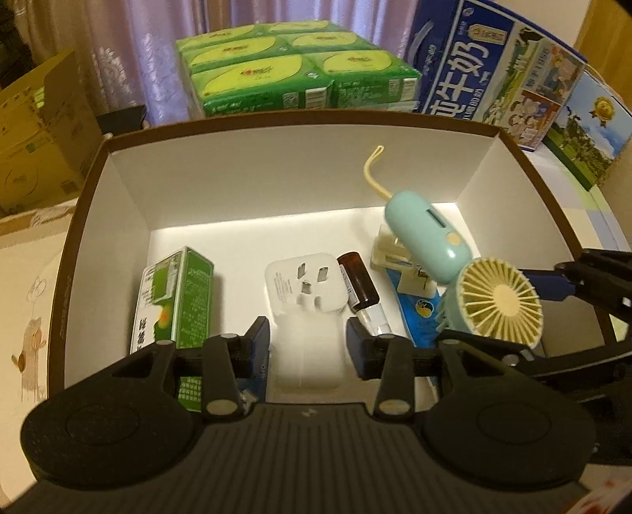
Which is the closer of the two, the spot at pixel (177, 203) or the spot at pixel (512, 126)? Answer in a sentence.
That's the spot at pixel (177, 203).

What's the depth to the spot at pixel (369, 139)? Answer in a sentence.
The spot at pixel (369, 139) sits about 21.6 centimeters away.

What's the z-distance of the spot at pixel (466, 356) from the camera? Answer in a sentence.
It's 8.1 centimeters away.

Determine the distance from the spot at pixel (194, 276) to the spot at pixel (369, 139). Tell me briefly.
Estimated: 16.6 centimeters.

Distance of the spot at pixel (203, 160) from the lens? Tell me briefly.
Close to 20.3 centimeters.

